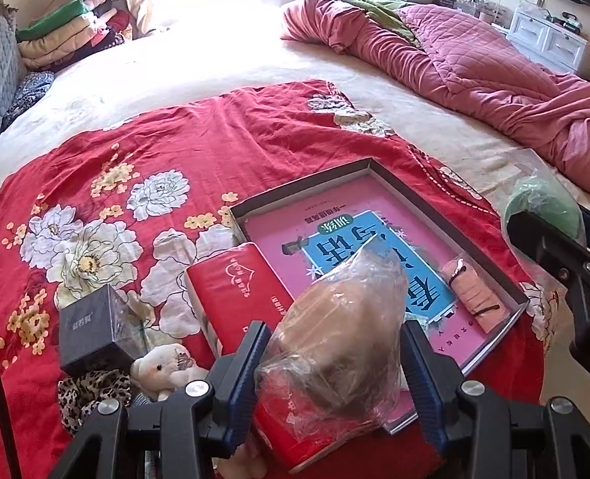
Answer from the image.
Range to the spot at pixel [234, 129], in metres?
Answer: Around 0.568 meters
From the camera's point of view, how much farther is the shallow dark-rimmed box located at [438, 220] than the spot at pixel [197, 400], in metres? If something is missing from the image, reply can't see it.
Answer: Around 0.302 meters
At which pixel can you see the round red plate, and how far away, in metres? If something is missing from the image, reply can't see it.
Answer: can't see it
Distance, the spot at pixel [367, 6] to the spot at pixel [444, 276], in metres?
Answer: Around 1.048 meters
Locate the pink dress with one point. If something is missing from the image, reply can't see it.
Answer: can't see it
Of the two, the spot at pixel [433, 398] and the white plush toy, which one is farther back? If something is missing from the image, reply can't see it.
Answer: The white plush toy
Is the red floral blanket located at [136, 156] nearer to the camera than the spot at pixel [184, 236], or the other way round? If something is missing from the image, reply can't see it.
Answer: The spot at pixel [184, 236]
